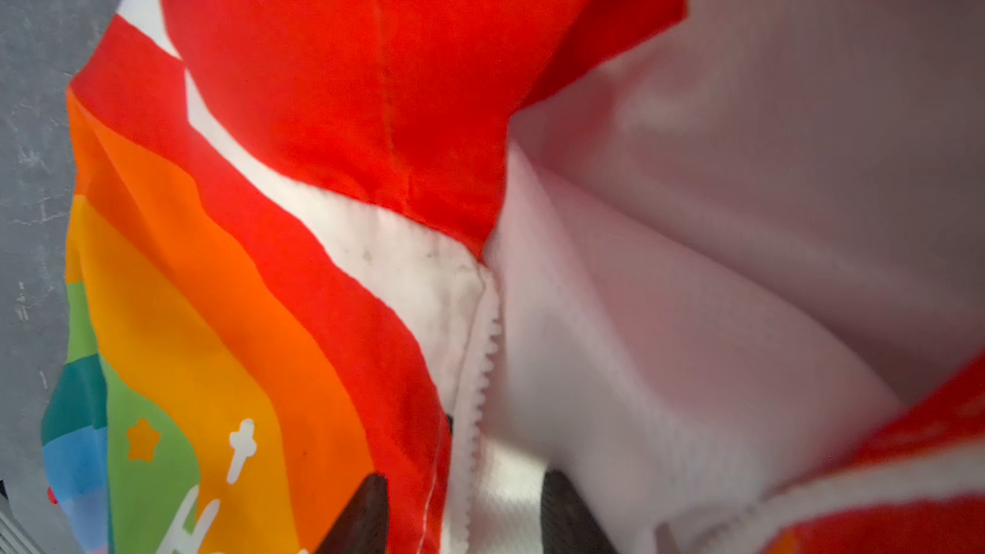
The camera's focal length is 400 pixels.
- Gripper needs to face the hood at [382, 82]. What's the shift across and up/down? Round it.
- The end effector points straight at the hood at [382, 82] after shifting 0.01 m left and 0.08 m up.
